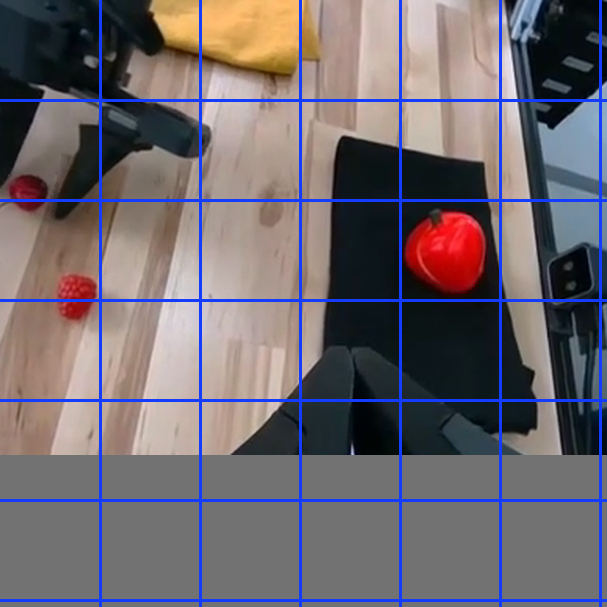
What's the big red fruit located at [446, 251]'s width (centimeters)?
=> 6
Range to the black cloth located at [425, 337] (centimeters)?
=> 38
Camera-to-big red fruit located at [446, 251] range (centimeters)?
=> 37
